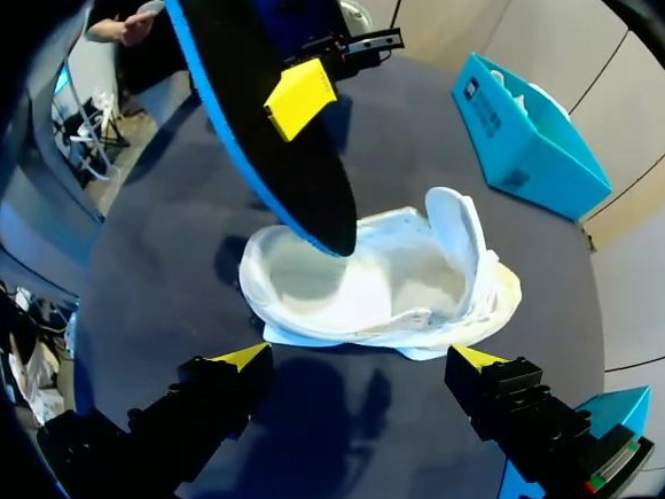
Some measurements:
(1) Give me the depth of the spot at pixel [463, 368]. Answer in a sentence.
Solution: The distance from the camera to the spot at pixel [463, 368] is 7.9 centimetres.
(2) What's the range from the camera to the spot at pixel [373, 227]? Answer in a sentence.
Solution: As far as I can tell, the spot at pixel [373, 227] is 18.0 centimetres from the camera.
(3) So how far away from us is the spot at pixel [553, 257] in this picture? Answer in a sentence.
Solution: Looking through the camera, the spot at pixel [553, 257] is about 29.8 centimetres away.
(4) 50 centimetres: is the spot at pixel [249, 188] farther than that from the camera? Yes or no?
Solution: No.
(5) Out of the spot at pixel [532, 256] and the spot at pixel [318, 62], which one is the farther away? Answer in a sentence.
Solution: Measured from the camera, the farther of the spot at pixel [532, 256] and the spot at pixel [318, 62] is the spot at pixel [532, 256].
(6) Depth reading at the spot at pixel [467, 361]? Answer in a sentence.
Solution: The estimated depth of the spot at pixel [467, 361] from the camera is 7.8 centimetres.
(7) The spot at pixel [318, 62] and the spot at pixel [532, 256]: distance? Answer in a sentence.
Solution: The 3D distance between the spot at pixel [318, 62] and the spot at pixel [532, 256] comes to 40.1 centimetres.
